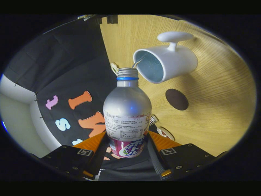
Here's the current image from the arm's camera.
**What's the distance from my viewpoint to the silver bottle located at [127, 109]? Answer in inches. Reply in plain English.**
Maybe 3.6 inches.

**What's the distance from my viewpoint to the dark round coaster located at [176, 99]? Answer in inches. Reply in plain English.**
Maybe 8.2 inches.

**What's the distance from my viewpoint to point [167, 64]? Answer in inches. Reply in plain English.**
Maybe 3.3 inches.

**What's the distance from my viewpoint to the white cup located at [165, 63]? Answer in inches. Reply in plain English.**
Maybe 3.2 inches.

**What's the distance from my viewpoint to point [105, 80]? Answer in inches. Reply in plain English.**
Maybe 26.6 inches.

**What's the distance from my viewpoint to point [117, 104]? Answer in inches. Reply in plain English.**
Maybe 3.7 inches.

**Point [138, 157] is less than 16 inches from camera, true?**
nope

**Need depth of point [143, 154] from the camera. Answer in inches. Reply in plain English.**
26.5 inches from the camera.

